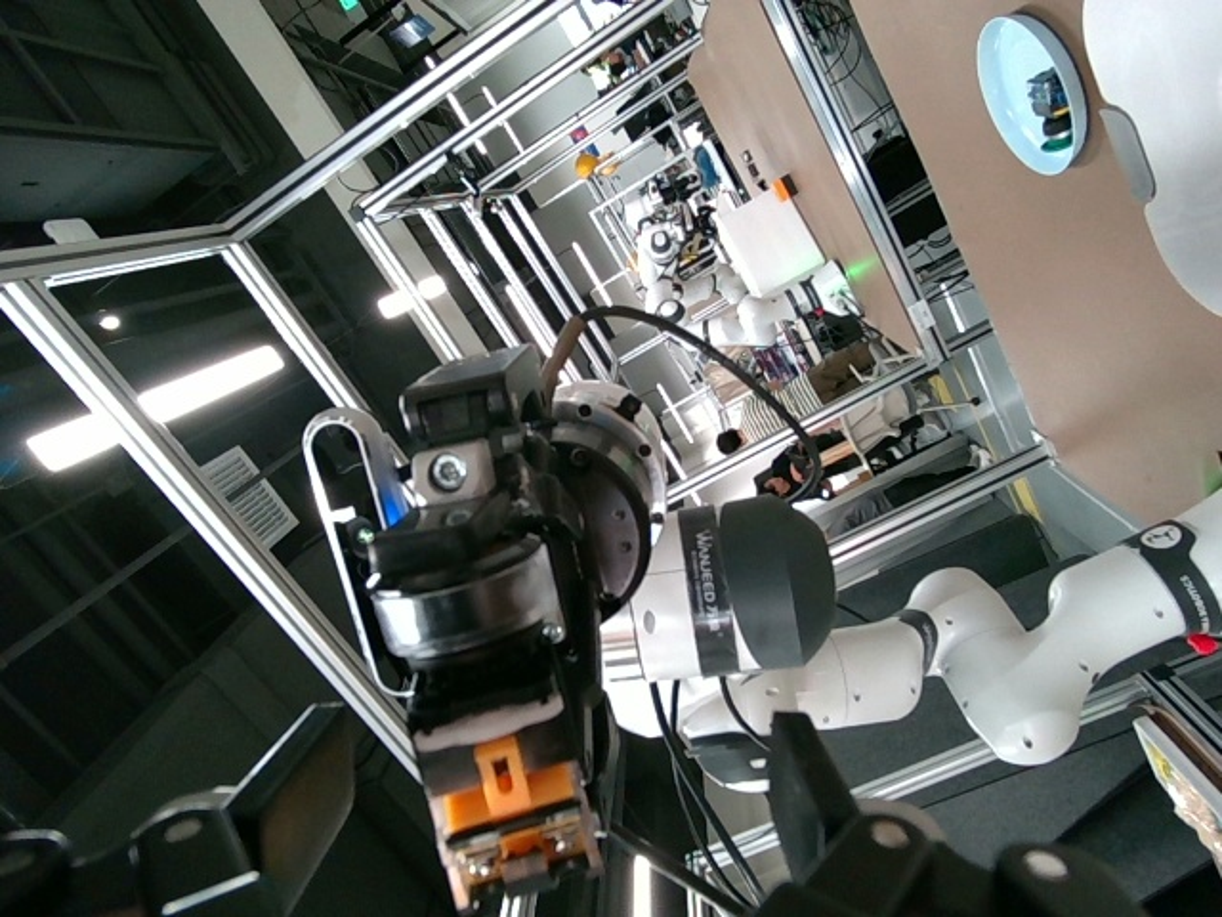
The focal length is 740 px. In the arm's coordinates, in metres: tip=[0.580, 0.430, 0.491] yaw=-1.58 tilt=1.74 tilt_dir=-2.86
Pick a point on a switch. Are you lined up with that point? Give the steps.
Switch: pixel (508, 805)
Where the gripper would land if lowered straight down: (567, 730)
Gap right in the image ≈ 0.008 m (measured parallel to the ground, though from here the point appears left of the landing spot)
Gap up in the image ≈ 0.004 m
Image right, in the arm's axes = (cos(yaw), sin(yaw)) = (cos(-1.58), sin(-1.58)) = (-0.009, -1.000)
Image up, in the arm's axes = (-sin(yaw), cos(yaw)) = (1.000, -0.009)
Move = gap right × image right + gap up × image up = 0.008 × (-0.009, -1.000) + 0.004 × (1.000, -0.009) = (0.004, -0.008) m
New position = tip + move = (0.580, 0.430) + (0.004, -0.008) = (0.584, 0.422) m
Length of the move = √(0.004² + (-0.008)²) = 0.009 m
Lined up (within 0.02 m)? 0.009 < 0.02, so yes
